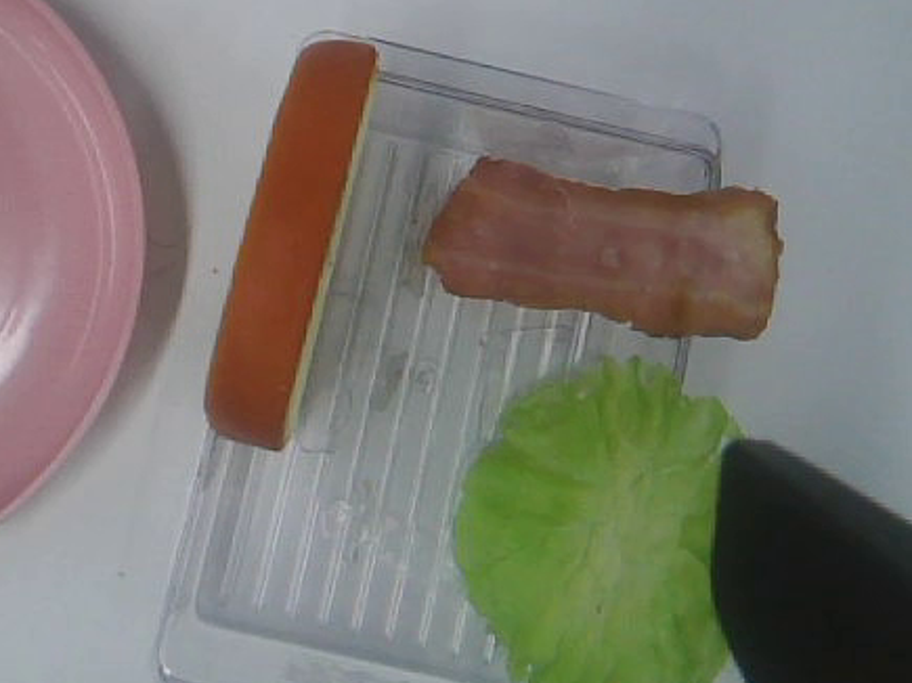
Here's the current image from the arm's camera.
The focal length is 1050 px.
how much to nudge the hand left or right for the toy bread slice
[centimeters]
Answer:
0.4 centimetres left or so.
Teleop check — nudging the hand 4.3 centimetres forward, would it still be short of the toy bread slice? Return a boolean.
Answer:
true
